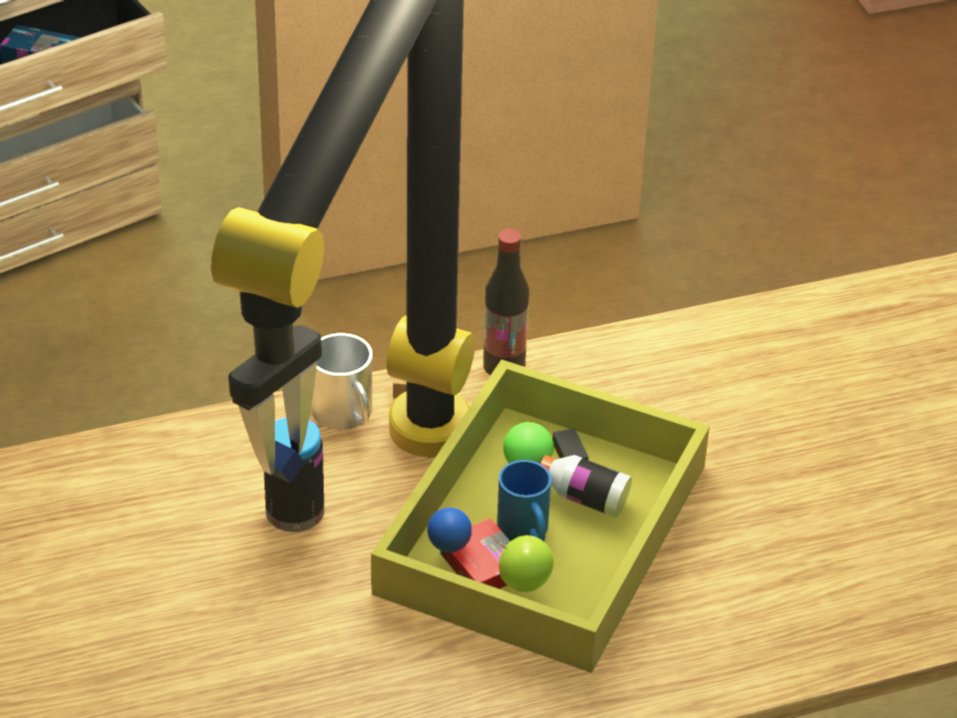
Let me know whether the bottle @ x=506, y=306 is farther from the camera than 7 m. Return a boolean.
false
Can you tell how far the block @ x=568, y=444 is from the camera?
about 3.15 m
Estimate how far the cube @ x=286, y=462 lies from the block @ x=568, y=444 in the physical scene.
about 0.61 m
